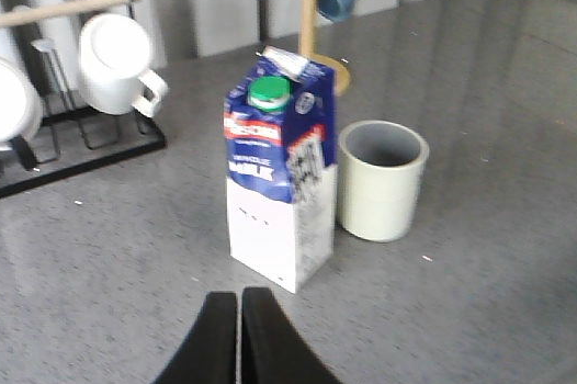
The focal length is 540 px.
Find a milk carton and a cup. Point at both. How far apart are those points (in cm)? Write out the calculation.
Milk carton: pixel (281, 140), depth ≈ 40.8 cm
Cup: pixel (384, 156), depth ≈ 57.1 cm
Gap across the image ≈ 11.8 cm
Depth gap = 57.1 - 40.8 = 16.3 cm
Total distance = √(gap across the image² + depth gap²) = √(11.8² + 16.3²) = 20.1 cm
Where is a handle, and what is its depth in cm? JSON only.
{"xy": [147, 106], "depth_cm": 64.2}
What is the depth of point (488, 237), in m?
0.56
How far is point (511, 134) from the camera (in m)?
0.70
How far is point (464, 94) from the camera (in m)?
0.78
